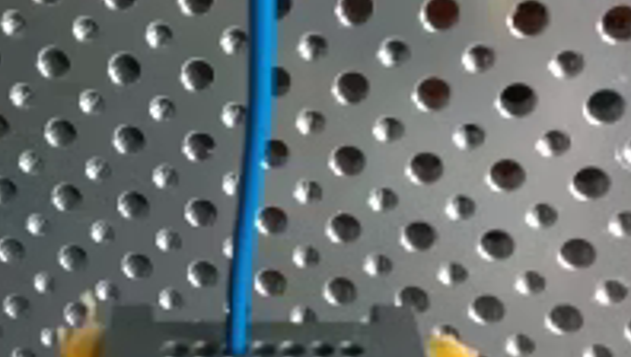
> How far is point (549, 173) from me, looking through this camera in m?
0.246 m
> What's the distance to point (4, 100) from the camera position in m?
0.262 m
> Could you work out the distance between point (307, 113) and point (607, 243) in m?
0.084 m
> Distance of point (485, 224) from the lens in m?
0.254 m
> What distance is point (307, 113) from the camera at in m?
0.250 m
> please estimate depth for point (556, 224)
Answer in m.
0.251 m
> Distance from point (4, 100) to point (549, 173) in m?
0.147 m
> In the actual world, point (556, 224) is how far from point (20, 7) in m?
0.150 m
